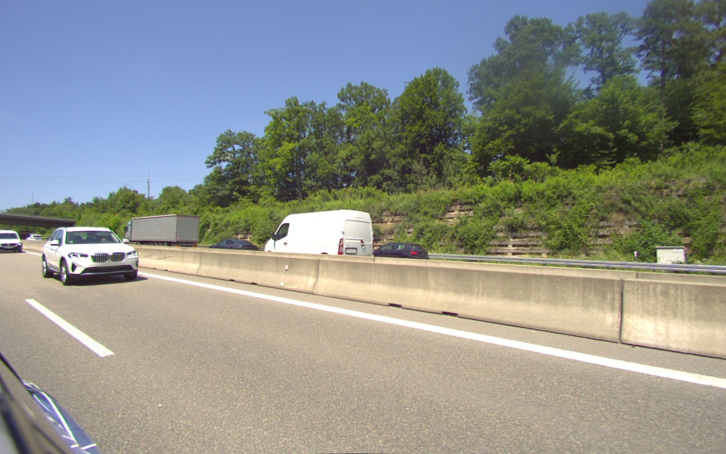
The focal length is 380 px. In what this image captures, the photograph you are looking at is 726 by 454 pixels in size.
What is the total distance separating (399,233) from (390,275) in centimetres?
613

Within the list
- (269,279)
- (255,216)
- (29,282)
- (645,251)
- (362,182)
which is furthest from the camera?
(362,182)

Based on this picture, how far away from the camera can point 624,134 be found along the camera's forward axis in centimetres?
3879

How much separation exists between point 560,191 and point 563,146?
65.3ft

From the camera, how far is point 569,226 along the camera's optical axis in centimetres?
2566

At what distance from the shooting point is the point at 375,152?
186 ft

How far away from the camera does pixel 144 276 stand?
1333cm

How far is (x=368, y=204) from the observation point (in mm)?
39320

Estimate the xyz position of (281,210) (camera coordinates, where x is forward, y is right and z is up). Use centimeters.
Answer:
(4909, -994, 193)

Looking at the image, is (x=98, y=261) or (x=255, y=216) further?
(x=255, y=216)

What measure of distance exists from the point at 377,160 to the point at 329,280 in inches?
1973

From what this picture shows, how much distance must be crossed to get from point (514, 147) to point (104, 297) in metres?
44.2

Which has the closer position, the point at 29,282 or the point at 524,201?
the point at 29,282

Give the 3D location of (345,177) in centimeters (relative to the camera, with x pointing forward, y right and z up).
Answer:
(6330, -202, 791)

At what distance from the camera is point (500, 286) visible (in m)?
6.10

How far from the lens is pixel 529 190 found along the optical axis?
2847 cm

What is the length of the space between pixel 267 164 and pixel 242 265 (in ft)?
223

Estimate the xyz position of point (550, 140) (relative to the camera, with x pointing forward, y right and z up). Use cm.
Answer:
(4142, 2119, 912)

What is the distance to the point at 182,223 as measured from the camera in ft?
129

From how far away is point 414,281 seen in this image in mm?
7110

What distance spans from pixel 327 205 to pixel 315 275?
34573 mm

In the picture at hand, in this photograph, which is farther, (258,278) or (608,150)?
(608,150)

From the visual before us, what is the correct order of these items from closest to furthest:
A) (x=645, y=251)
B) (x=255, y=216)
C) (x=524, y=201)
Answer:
(x=645, y=251) < (x=524, y=201) < (x=255, y=216)
